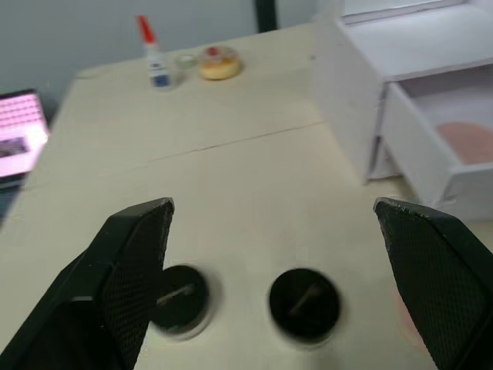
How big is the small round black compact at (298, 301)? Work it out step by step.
Physical size ≈ 5.0 cm
Edge pixels: (271, 286), (336, 322)
Size in the image = √((336 − 271)² + (322 − 286)²) = 74 px
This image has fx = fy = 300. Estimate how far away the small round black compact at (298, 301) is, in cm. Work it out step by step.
Depth = focal length × physical size ÷ size in the image = 300 × 5.0 ÷ 74 = 20.3 cm
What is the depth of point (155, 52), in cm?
49.8
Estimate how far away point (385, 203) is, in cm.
9.7
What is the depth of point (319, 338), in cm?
19.8
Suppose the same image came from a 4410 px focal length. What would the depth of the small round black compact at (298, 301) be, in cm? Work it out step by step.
Depth = focal length × physical size ÷ size in the image = 4410 × 5.0 ÷ 74 = 298.0 cm
